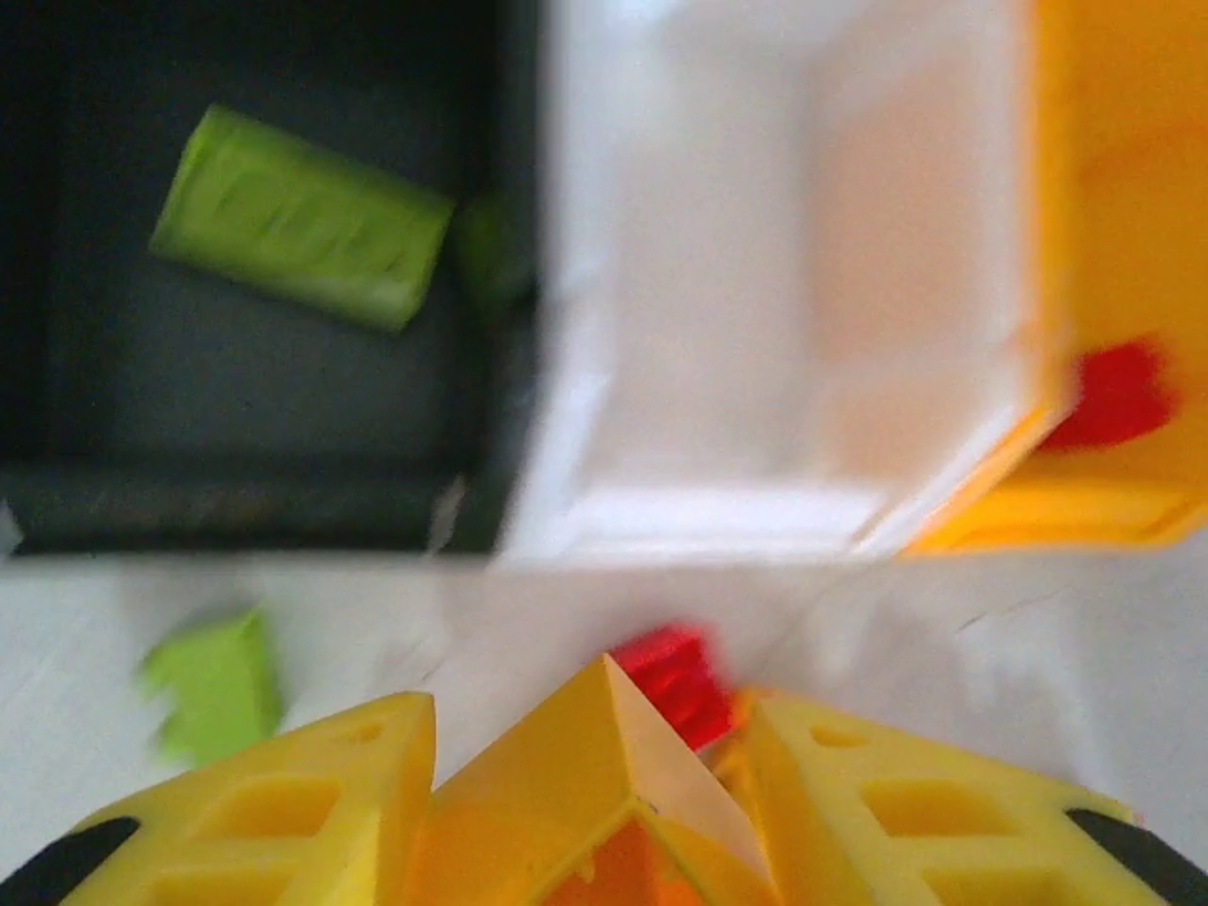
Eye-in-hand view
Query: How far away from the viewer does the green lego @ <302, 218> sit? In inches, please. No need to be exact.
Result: Roughly 8 in
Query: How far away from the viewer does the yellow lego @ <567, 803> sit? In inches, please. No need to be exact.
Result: Roughly 3 in
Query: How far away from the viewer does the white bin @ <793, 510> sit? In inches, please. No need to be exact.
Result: Roughly 8 in
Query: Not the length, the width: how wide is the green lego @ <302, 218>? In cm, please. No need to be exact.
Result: Roughly 4 cm
